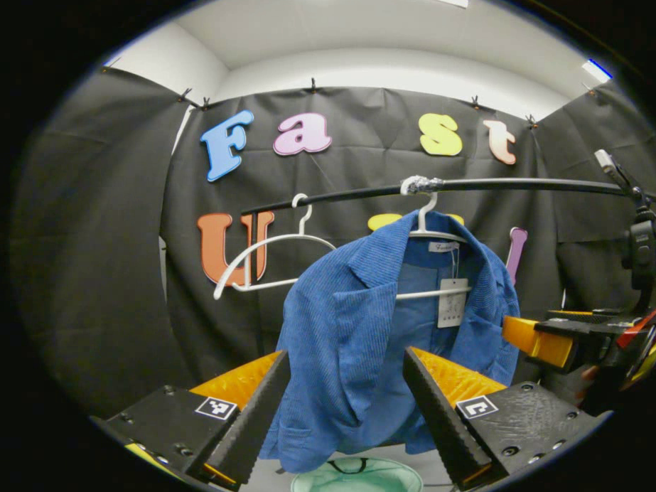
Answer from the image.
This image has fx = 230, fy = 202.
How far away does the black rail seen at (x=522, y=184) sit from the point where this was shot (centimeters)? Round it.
about 19cm
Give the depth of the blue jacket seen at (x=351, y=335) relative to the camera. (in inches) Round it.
about 10in
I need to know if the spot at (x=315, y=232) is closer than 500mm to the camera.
nope
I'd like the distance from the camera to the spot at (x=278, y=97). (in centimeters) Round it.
about 76cm
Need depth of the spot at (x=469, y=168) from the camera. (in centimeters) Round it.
about 68cm
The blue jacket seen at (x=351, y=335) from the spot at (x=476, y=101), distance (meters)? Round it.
about 1.14m
